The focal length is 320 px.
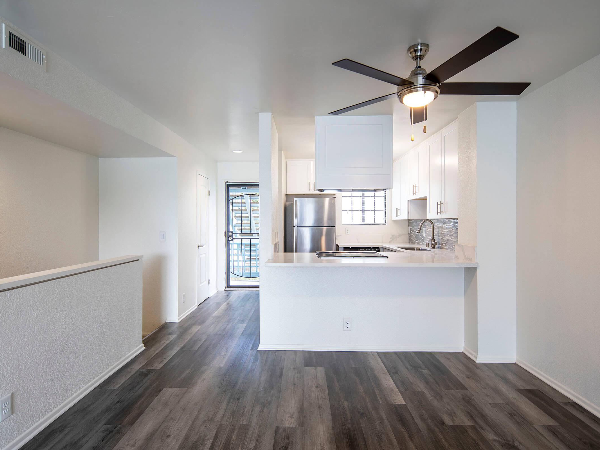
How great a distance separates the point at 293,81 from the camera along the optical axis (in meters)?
2.36

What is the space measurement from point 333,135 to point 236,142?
57.2 inches

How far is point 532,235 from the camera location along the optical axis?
2.59 metres

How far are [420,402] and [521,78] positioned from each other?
239 cm

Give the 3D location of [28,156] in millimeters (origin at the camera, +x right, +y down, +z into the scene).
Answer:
(-2371, -599, 2818)

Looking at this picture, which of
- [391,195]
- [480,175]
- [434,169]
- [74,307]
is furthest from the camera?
[391,195]

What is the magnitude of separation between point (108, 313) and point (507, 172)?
3.50m

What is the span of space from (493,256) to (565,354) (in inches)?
33.3

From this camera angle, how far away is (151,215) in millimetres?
3889

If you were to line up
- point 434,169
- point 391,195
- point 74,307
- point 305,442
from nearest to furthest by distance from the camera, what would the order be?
point 305,442 < point 74,307 < point 434,169 < point 391,195

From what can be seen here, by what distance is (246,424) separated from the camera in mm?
1951

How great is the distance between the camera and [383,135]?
322cm

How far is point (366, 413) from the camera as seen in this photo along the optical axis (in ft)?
6.77

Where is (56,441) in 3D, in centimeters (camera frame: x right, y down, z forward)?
(-134, 119, 178)

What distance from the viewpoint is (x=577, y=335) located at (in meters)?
2.19

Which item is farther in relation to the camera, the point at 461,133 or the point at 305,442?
the point at 461,133

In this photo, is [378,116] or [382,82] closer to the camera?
[382,82]

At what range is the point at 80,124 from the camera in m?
2.49

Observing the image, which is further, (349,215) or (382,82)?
(349,215)

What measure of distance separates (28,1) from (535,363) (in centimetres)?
399

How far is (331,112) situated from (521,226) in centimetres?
189

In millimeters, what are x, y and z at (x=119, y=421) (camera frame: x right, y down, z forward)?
(-1099, 1198, 1963)

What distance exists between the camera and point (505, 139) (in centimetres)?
278
